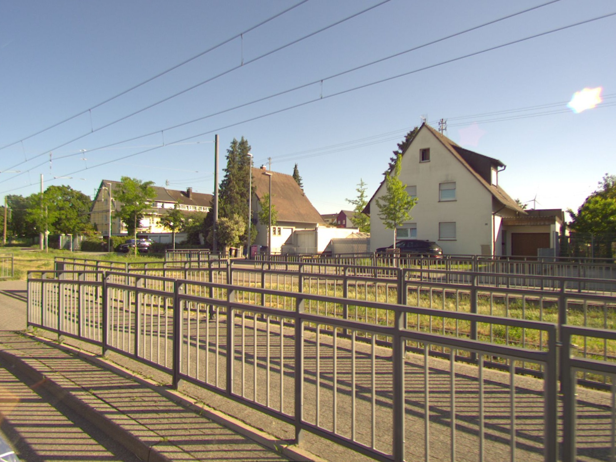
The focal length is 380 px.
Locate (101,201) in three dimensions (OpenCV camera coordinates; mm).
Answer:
(-36655, -5122, 65528)

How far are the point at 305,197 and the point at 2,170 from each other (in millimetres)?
30138

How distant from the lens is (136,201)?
83.4 feet

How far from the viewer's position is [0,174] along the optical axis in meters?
22.4

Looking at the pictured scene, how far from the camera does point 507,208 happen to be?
29.5 meters

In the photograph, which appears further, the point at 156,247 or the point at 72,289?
the point at 156,247

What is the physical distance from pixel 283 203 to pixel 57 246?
137 feet

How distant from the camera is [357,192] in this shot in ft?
190

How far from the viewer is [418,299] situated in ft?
32.7

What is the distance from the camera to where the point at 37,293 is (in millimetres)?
10305

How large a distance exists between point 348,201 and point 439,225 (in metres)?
30.4

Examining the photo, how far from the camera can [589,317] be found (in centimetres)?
798

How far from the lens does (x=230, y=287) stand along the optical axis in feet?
39.2

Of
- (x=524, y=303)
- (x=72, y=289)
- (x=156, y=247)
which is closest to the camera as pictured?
(x=524, y=303)

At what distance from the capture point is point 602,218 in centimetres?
2887

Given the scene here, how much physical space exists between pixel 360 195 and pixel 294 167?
12894 millimetres

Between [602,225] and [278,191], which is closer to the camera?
[602,225]

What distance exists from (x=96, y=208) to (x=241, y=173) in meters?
43.2

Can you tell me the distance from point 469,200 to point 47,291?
80.6 feet

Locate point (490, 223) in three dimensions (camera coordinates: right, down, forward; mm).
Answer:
(11750, -493, 25828)

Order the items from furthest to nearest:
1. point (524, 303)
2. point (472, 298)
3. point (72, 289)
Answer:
point (72, 289)
point (472, 298)
point (524, 303)

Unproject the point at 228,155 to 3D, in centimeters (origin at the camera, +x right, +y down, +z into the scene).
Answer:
(-785, -719, 3711)

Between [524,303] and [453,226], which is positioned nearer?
[524,303]
